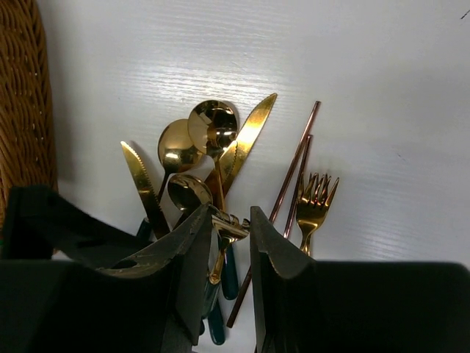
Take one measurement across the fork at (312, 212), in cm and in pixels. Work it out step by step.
Real size: about 2.4 cm
Edges: (297, 206), (325, 217)
Size in the image = sqrt((325 - 297)^2 + (217 - 206)^2) = 30 px
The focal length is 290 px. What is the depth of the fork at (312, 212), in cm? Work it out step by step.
Depth = focal length * real size / size in the image = 290 * 2.4 / 30 = 23.2 cm
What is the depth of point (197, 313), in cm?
10.9
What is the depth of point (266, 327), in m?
0.066
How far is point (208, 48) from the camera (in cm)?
22.9
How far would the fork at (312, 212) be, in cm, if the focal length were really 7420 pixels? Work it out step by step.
Depth = focal length * real size / size in the image = 7420 * 2.4 / 30 = 593.6 cm
